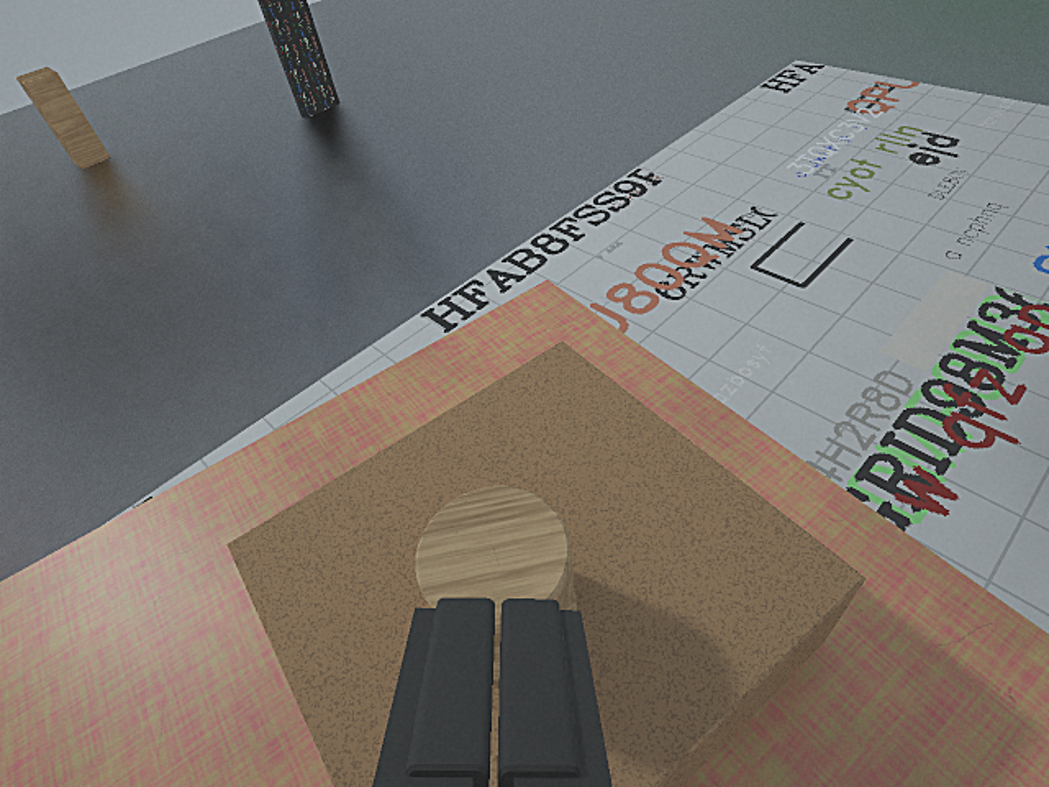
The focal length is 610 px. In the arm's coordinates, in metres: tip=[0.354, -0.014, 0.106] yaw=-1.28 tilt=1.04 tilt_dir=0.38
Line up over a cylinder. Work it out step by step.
Cylinder: pixel (495, 553)
Where the gripper would land, going straight down: (535, 731)
Gap right in the image ≈ -0.006 m
Gap up in the image ≈ 0.033 m
Image right, in the arm's axes = (cos(yaw), sin(yaw)) = (cos(-1.28), sin(-1.28)) = (0.287, -0.958)
Image up, in the arm's axes = (-sin(yaw), cos(yaw)) = (0.958, 0.287)
Move = gap right · image right + gap up · image up = -0.006 · (0.287, -0.958) + 0.033 · (0.958, 0.287) = (0.030, 0.015) m
Target = tip + move = (0.354, -0.014) + (0.030, 0.015) = (0.384, 0.001) m
Distance to move = √(0.030² + 0.015²) = 0.034 m
Lined up before moving (within 0.02 m)? 0.034 ≥ 0.02, so no
